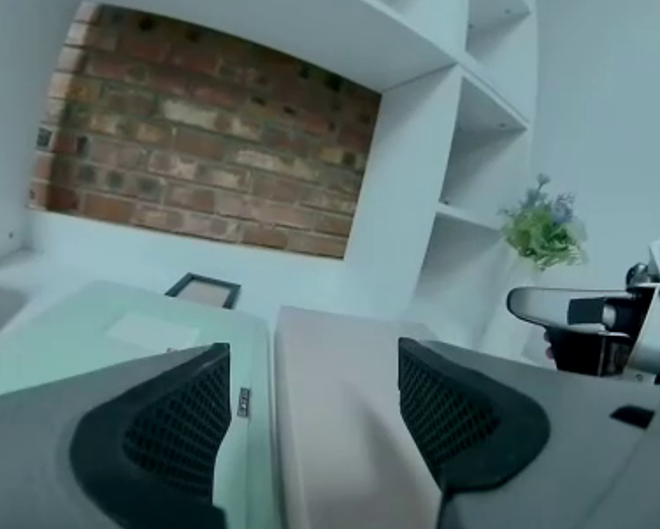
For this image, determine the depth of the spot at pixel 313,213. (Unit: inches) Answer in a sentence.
In this image, the depth of the spot at pixel 313,213 is roughly 25.4in.
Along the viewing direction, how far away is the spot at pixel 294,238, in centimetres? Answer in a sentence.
The spot at pixel 294,238 is at a depth of 64.5cm.
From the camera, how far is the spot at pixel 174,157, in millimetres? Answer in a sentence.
Measured from the camera, the spot at pixel 174,157 is 472mm away.
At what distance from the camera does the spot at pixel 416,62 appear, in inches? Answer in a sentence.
In camera coordinates, the spot at pixel 416,62 has a depth of 14.9in.
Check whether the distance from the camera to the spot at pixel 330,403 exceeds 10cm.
Yes
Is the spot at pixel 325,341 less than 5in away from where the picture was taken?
No
